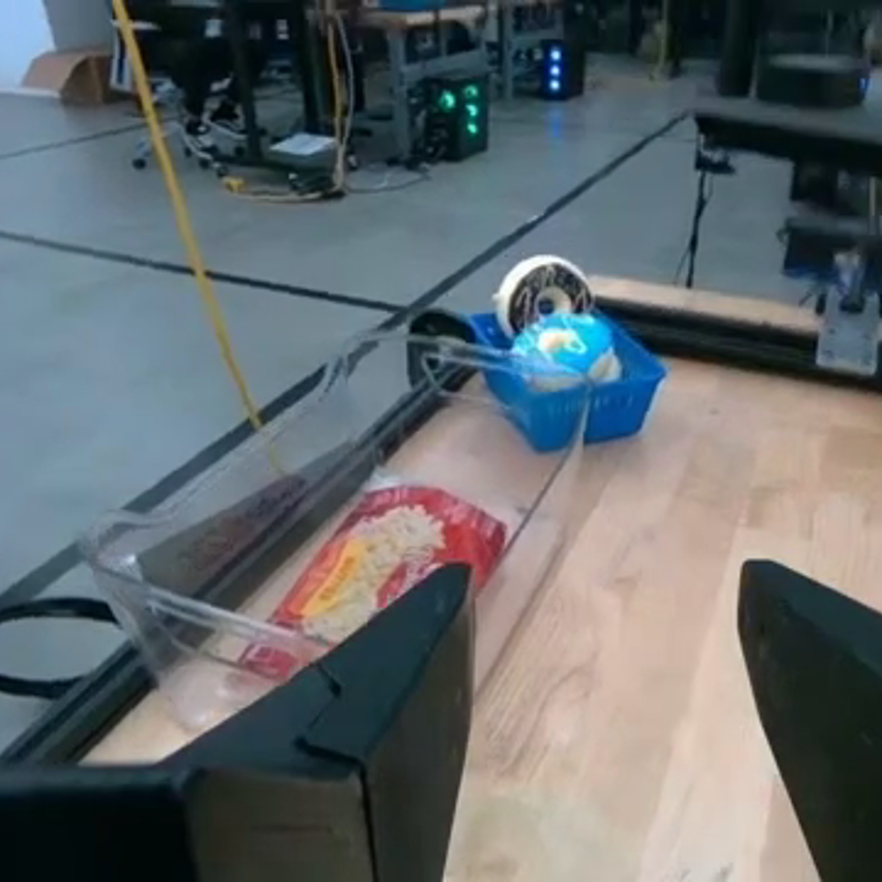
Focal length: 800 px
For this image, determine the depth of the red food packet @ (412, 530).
about 46.5 cm
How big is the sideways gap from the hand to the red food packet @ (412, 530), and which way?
left 8.0 cm
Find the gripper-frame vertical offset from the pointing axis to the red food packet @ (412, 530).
down 14.8 cm
